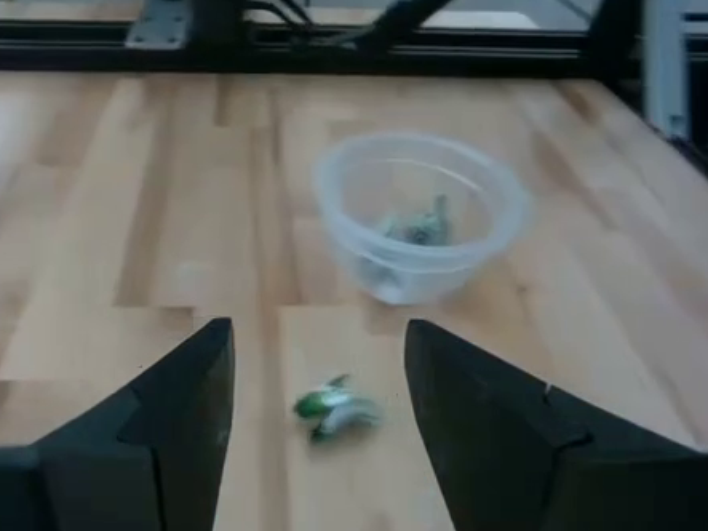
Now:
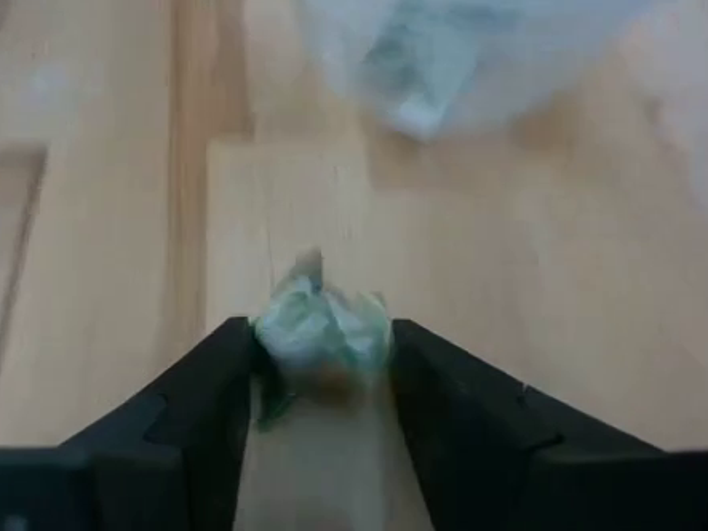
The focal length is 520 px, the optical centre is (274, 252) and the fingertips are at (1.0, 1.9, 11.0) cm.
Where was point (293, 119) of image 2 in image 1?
[323, 292]
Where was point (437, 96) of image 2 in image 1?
[400, 284]
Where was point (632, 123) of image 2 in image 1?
[509, 300]
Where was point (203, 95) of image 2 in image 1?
[274, 277]
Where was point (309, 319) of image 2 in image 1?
[339, 392]
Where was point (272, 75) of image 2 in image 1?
[310, 268]
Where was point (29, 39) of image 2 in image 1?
[175, 243]
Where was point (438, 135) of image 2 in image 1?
[401, 302]
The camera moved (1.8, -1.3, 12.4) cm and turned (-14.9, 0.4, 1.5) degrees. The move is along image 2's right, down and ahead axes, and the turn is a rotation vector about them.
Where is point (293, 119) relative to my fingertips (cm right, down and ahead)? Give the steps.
Same point in image 1: (323, 292)
Lens distortion: small
Corrected for the turn = (323, 292) rotated by (14.9, -0.4, -1.5) degrees = (319, 154)
Shift in y = 154 - 119 = 35 px
Pixels from centre = 154 - 252 = -98 px
Depth = (focal length * move down - pixels from centre * move ahead) / shift = (520 * (-1.3) - (-98) * 12.4) / 35 = (-676 - (-1215.2)) / 35 = 539.2 / 35 = 15.4 cm
Right of the camera = (x - centre x) * depth / focal length = (293 - 274) * 15.4 / 520 = 0.6 cm
Down from the camera = (y - centre y) * depth / focal length = (119 - 252) * 15.4 / 520 = -3.9 cm
From the fingertips = (right, down, depth) - fingertips = (0.6, -3.9, 15.4) - (1.0, 1.9, 11.0) = (-0.4, -5.8, 4.4) cm
Between the fingers? no
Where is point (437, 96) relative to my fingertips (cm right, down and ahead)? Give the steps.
Same point in image 1: (400, 284)
Lens distortion: small
Corrected for the turn = (400, 284) rotated by (14.9, -0.4, -1.5) degrees = (397, 144)
Shift in y = 144 - 96 = 48 px
Pixels from centre = 144 - 252 = -108 px
Depth = (focal length * move down - pixels from centre * move ahead) / shift = (520 * (-1.3) - (-108) * 12.4) / 48 = (-676 - (-1339.2)) / 48 = 663.2 / 48 = 13.8 cm
Right of the camera = (x - centre x) * depth / focal length = (437 - 274) * 13.8 / 520 = 4.3 cm
Down from the camera = (y - centre y) * depth / focal length = (96 - 252) * 13.8 / 520 = -4.1 cm
From the fingertips = (right, down, depth) - fingertips = (4.3, -4.1, 13.8) - (1.0, 1.9, 11.0) = (3.3, -6.0, 2.8) cm
Between the fingers? no
